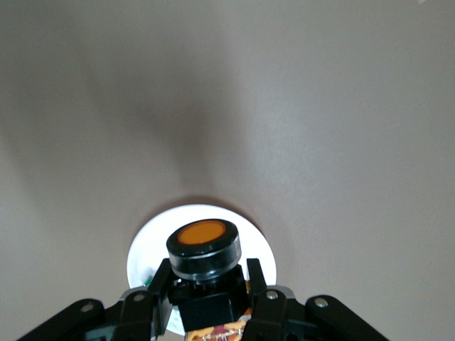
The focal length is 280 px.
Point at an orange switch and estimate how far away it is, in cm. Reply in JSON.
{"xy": [204, 249], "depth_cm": 11.9}
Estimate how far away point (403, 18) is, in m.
0.286
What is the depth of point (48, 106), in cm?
31.3
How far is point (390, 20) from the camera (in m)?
0.286
